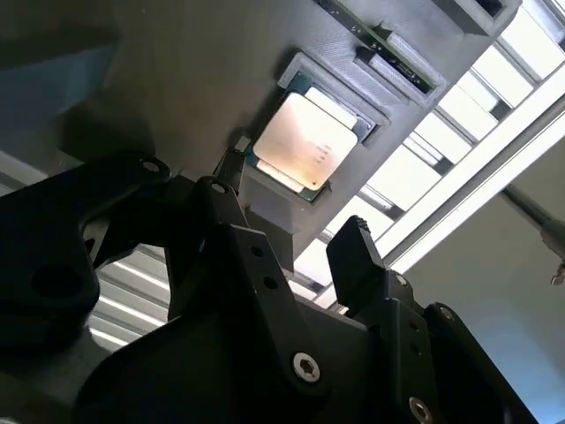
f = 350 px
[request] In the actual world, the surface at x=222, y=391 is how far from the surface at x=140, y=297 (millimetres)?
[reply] roughly 220 millimetres
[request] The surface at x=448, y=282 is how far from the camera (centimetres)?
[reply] 135.3 centimetres, roughly.
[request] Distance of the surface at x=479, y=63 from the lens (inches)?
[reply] Roughly 6.8 inches.
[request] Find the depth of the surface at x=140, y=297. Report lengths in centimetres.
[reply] 25.8 centimetres.
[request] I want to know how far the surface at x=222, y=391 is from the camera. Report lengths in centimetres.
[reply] Estimated at 6.1 centimetres.
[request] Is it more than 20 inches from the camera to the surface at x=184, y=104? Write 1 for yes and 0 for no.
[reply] 0
